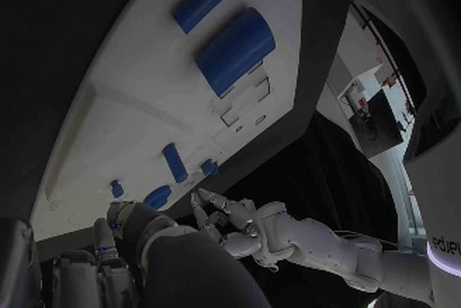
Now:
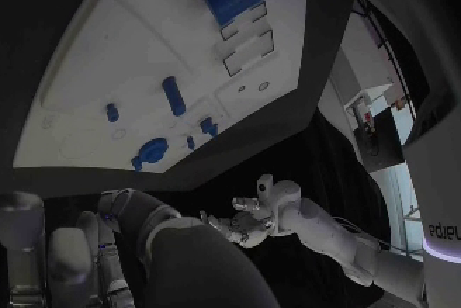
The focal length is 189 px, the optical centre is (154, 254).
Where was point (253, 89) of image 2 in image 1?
[250, 125]
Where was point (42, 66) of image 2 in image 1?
[43, 162]
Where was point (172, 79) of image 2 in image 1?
[171, 145]
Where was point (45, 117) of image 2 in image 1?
[52, 202]
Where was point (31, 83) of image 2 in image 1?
[34, 178]
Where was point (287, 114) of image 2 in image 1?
[283, 130]
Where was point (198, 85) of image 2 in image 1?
[197, 137]
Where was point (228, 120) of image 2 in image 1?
[226, 154]
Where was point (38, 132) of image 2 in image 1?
[47, 214]
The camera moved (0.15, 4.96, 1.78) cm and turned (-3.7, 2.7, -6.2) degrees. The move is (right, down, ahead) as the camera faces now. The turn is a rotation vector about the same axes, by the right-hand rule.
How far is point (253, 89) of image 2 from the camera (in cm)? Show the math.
In image 1: (250, 125)
Lens distortion: too large to triangulate
Depth by eye ≈ 25.2 cm
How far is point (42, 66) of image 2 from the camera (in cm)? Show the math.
In image 1: (43, 162)
Lens distortion: too large to triangulate
Depth by eye ≈ 12.2 cm
